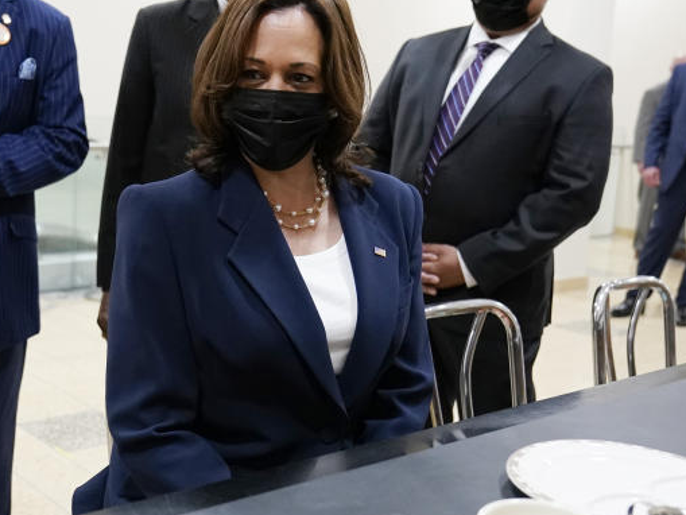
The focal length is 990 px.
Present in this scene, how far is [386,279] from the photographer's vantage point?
158 cm

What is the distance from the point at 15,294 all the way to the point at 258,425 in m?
0.84

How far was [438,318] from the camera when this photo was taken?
2.39m

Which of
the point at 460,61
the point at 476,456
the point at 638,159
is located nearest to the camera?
the point at 476,456

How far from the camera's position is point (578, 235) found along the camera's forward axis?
6.38 m

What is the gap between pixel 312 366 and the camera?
4.72 ft

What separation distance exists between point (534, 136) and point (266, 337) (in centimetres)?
117

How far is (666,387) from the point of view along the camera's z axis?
171 centimetres

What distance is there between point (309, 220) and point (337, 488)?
522mm

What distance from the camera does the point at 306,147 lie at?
1.55 metres

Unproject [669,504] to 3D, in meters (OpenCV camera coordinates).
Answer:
(0.38, 0.29, 1.16)

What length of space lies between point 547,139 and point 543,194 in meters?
0.14

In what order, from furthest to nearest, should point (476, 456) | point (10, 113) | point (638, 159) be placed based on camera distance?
point (638, 159)
point (10, 113)
point (476, 456)

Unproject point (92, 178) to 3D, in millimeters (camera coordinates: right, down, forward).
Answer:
(-1398, -440, 5543)

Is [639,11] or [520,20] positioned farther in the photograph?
[639,11]

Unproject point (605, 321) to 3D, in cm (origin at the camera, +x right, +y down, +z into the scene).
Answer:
(55, 13, 208)

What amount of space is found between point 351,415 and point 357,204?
35cm

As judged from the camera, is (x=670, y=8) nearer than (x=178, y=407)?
No

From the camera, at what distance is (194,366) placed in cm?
144

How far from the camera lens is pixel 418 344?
1664 millimetres

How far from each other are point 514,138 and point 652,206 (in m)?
5.70

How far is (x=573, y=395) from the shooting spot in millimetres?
1638

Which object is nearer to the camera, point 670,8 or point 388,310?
point 388,310
